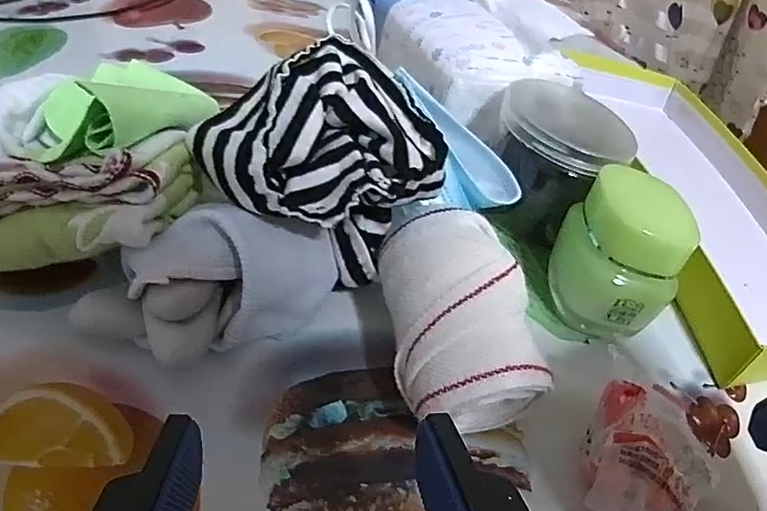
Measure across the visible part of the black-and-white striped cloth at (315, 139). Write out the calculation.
Actual span ≈ 6.5 cm
Edges: (250, 90), (399, 203)
Apparent span = sqrt((399 - 250)^2 + (203 - 90)^2) = 187 px
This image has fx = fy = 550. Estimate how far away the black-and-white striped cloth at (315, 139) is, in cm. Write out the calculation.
Distance from the camera = focal length * actual span / apparent span = 550 * 6.5 / 187 = 19.1 cm
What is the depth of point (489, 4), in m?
0.28
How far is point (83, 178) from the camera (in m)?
0.16
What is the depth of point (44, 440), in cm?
16.4
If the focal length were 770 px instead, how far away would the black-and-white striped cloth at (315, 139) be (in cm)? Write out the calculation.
Distance from the camera = focal length * actual span / apparent span = 770 * 6.5 / 187 = 26.8 cm
